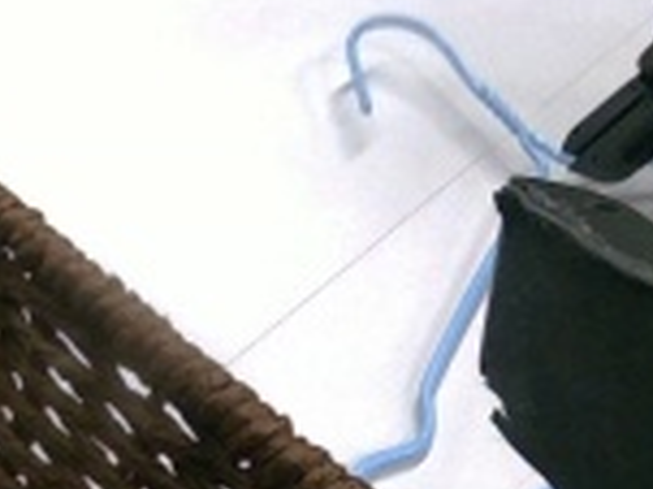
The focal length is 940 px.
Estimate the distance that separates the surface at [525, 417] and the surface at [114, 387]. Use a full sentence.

The surface at [114, 387] lies at a distance from the surface at [525, 417] of about 8 cm.

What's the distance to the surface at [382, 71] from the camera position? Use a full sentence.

The surface at [382, 71] lies at roughly 44 cm from the camera.

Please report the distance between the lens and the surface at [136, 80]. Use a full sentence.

Looking through the camera, the surface at [136, 80] is about 39 cm away.

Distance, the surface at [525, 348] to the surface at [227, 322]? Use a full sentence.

The actual distance between the surface at [525, 348] and the surface at [227, 322] is close to 21 cm.

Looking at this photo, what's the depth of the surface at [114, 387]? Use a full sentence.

Measured from the camera, the surface at [114, 387] is 16 cm away.

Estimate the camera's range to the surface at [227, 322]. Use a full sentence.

In this image, the depth of the surface at [227, 322] is roughly 31 cm.

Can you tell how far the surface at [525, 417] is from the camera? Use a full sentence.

The surface at [525, 417] appears at a camera distance of 11 cm.

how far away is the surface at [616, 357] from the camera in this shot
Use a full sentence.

Seen from the camera, the surface at [616, 357] lies at a depth of 10 cm.

